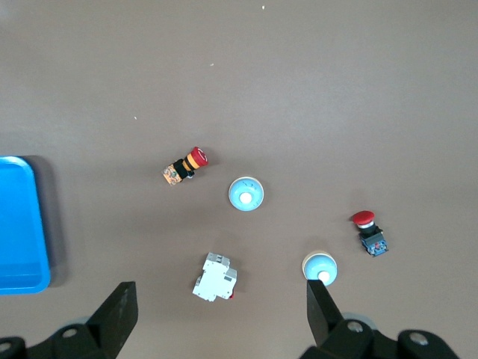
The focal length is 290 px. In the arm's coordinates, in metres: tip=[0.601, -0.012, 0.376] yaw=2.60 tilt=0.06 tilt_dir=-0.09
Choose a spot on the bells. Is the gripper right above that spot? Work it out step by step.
Bells: at (246, 193)
Where the gripper would land: (242, 187)
Gap right in the picture ≈ 0.006 m
Gap up in the picture ≈ -0.009 m
Picture right, in the arm's axes = (cos(yaw), sin(yaw)) = (cos(2.60), sin(2.60)) = (-0.857, 0.516)
Picture up, in the arm's axes = (-sin(yaw), cos(yaw)) = (-0.516, -0.857)
Move = gap right × picture right + gap up × picture up = 0.006 × (-0.857, 0.516) + (-0.009) × (-0.516, -0.857) = (0.000, 0.011) m
New position = tip + move = (0.601, -0.012) + (0.000, 0.011) = (0.601, -0.001) m
Length of the move = √(0.000² + 0.011²) = 0.011 m
Lined up (within 0.02 m)? 0.011 < 0.02, so yes
